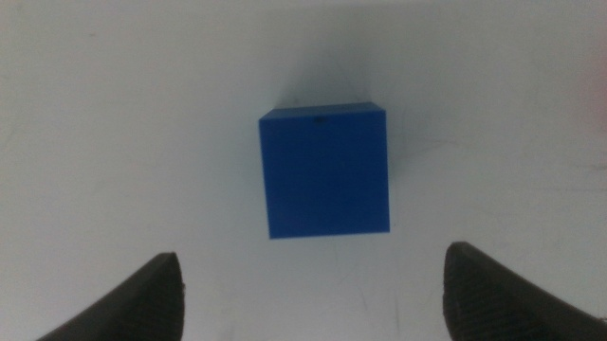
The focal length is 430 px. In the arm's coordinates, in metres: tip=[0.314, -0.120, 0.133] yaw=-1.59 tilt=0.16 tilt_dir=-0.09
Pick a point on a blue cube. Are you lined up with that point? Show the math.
Blue cube: at (324, 170)
Spot straight below the gripper: (311, 220)
Error right in the picture: about 0.006 m
Error up in the picture: about 0.020 m
Picture right, in the arm's axes = (cos(yaw), sin(yaw)) = (cos(-1.59), sin(-1.59)) = (-0.019, -1.000)
Picture up, in the arm's axes = (-sin(yaw), cos(yaw)) = (1.000, -0.019)
Move = error right * picture right + error up * picture up = 0.006 * (-0.019, -1.000) + 0.020 * (1.000, -0.019) = (0.020, -0.006) m
Goal = tip + move = (0.314, -0.120) + (0.020, -0.006) = (0.334, -0.126) m
Distance to move = sqrt(0.020^2 + (-0.006)^2) = 0.021 m
Lined up (within 0.02 m)? 0.021 >= 0.02, so no
